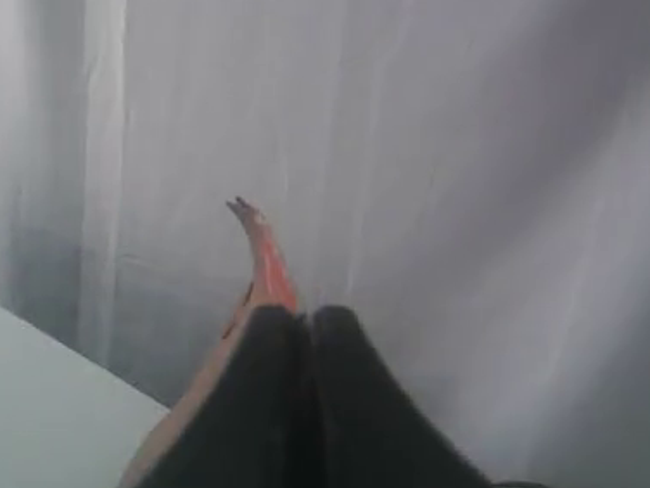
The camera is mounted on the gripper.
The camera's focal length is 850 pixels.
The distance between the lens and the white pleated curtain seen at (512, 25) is 68.2 cm.
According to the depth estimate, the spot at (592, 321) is 74.2 cm from the camera.
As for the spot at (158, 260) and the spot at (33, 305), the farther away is the spot at (33, 305).
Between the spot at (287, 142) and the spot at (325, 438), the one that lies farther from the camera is the spot at (287, 142).
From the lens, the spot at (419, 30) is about 73.0 cm away.
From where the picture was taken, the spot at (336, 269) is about 88.4 cm away.
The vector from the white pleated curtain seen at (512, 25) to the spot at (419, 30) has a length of 8.5 cm.
